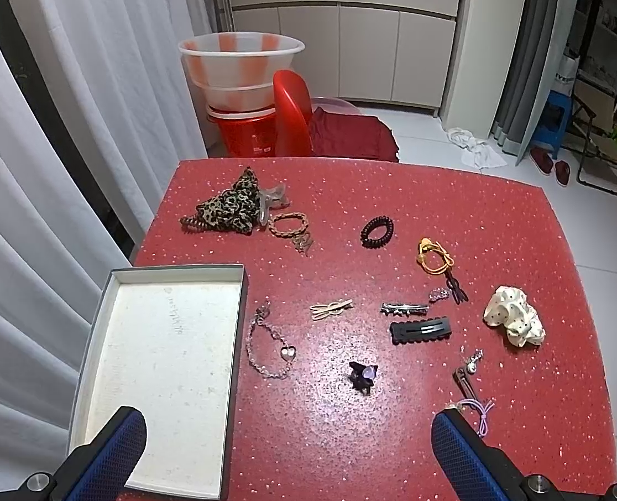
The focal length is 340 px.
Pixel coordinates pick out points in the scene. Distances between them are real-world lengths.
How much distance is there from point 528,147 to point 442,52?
73.7 cm

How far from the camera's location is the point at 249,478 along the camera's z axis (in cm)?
30.6

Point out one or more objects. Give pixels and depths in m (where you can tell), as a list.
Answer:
- purple clip (364,375): 0.364 m
- shallow grey-rimmed tray (101,321): 0.409 m
- heart bracelet (270,349)
- black clip (420,330): 0.409 m
- red chair (292,111): 0.889 m
- leopard scrunchie (228,205): 0.520 m

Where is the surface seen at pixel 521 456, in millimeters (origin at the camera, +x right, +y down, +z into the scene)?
(273, 237, 305)

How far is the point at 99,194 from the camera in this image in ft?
2.454

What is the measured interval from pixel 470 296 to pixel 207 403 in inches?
15.01

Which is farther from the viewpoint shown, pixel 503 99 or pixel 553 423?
pixel 503 99

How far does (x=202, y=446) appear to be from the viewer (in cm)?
32.5

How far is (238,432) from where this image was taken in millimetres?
340

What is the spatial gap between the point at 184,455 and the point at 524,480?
0.368 metres

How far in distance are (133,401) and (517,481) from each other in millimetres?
423

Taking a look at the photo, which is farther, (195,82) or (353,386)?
(195,82)

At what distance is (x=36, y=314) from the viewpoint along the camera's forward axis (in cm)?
43.2

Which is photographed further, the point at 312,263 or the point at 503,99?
the point at 503,99

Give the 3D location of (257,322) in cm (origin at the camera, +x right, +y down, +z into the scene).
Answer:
(-6.4, 9.1, 42.5)

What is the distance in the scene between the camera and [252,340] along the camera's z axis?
0.412 meters

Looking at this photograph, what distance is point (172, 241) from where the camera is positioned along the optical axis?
521 millimetres

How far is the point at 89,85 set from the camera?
1.764ft
